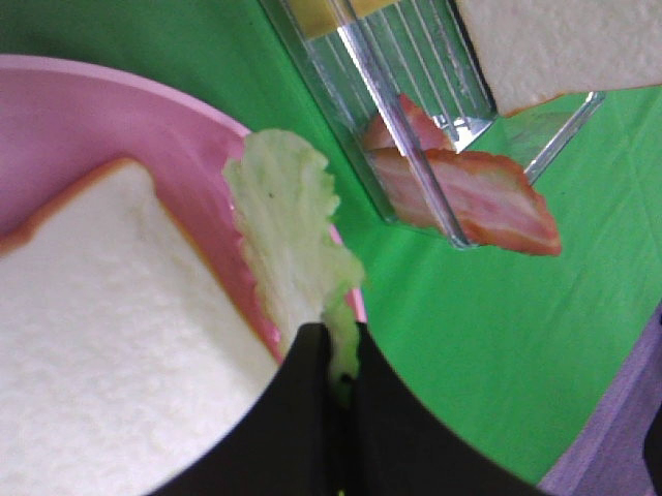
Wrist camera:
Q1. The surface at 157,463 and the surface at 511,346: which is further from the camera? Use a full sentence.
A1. Between the surface at 157,463 and the surface at 511,346, the greater distance from the camera belongs to the surface at 511,346.

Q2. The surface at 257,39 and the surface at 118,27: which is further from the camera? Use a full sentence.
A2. Between the surface at 257,39 and the surface at 118,27, the greater distance from the camera belongs to the surface at 257,39.

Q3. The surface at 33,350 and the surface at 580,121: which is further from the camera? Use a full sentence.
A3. Between the surface at 33,350 and the surface at 580,121, the greater distance from the camera belongs to the surface at 580,121.

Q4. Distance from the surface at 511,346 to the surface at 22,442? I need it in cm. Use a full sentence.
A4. The distance from the surface at 22,442 to the surface at 511,346 is 25.4 cm.

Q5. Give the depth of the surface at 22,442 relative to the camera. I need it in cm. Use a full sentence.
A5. From the viewpoint of this photo, the surface at 22,442 is 13.4 cm away.

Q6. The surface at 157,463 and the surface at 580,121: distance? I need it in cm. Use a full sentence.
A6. From the surface at 157,463 to the surface at 580,121 it is 22.8 cm.

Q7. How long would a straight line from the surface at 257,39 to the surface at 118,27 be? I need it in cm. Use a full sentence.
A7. The 3D distance between the surface at 257,39 and the surface at 118,27 comes to 5.1 cm.

